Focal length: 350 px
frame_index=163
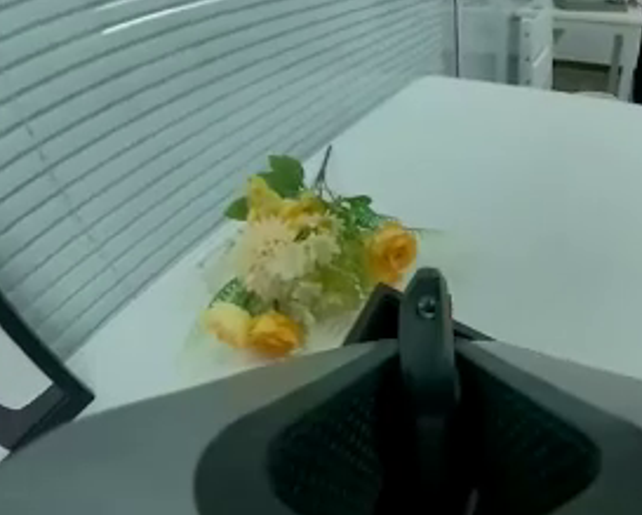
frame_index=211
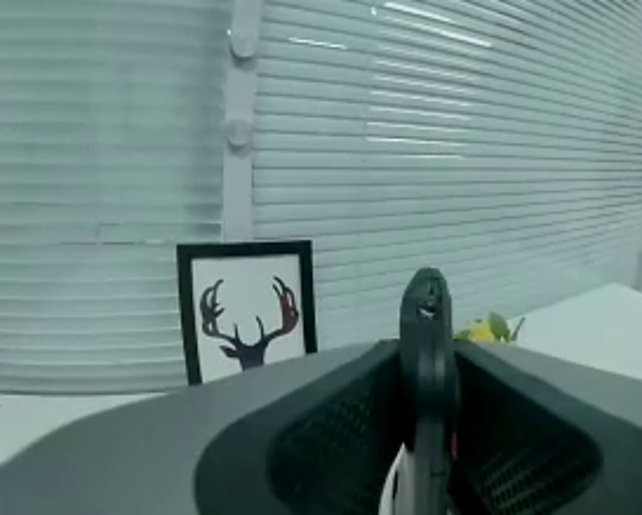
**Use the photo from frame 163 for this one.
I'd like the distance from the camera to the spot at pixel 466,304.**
Around 28.5 cm

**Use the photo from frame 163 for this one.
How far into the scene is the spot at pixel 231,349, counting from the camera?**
Around 31.5 cm

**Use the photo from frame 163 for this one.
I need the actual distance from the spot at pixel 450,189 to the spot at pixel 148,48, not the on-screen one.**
Around 35.8 cm

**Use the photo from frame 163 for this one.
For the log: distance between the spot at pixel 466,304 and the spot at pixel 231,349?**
Around 19.9 cm

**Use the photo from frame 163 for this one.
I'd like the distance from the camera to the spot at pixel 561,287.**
Around 26.8 cm

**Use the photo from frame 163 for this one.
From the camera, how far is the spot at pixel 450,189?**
Around 39.5 cm

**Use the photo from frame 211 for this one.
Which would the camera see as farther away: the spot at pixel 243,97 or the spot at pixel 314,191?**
The spot at pixel 314,191

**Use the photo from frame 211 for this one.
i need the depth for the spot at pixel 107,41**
Around 35.2 cm

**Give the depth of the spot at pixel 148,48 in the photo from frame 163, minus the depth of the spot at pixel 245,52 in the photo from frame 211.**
-5.9 cm

